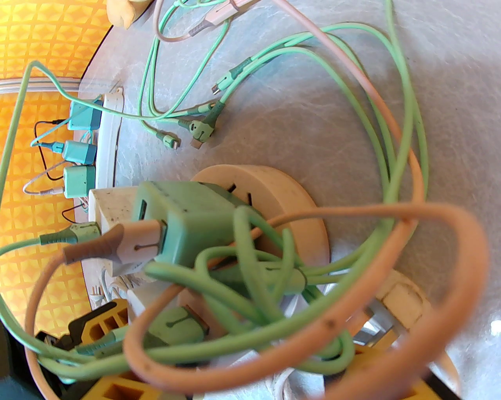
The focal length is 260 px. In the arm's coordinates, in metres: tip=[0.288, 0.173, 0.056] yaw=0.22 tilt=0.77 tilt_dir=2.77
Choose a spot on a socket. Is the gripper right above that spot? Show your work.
Socket: pixel (274, 202)
Spot straight below the gripper: (321, 296)
Offset right in the image ≈ -0.013 m
Offset up in the image ≈ 0.051 m
Image right, in the arm's axes = (cos(yaw), sin(yaw)) = (cos(0.22), sin(0.22)) = (0.976, 0.218)
Image up, in the arm's axes = (-sin(yaw), cos(yaw)) = (-0.218, 0.976)
Move = offset right × image right + offset up × image up = -0.013 × (0.976, 0.218) + 0.051 × (-0.218, 0.976) = (-0.024, 0.047) m
Target = tip + move = (0.288, 0.173) + (-0.024, 0.047) = (0.264, 0.220) m
Distance to move = √((-0.024)² + 0.047²) = 0.053 m
Lined up (within 0.02 m)? 0.053 ≥ 0.02, so no
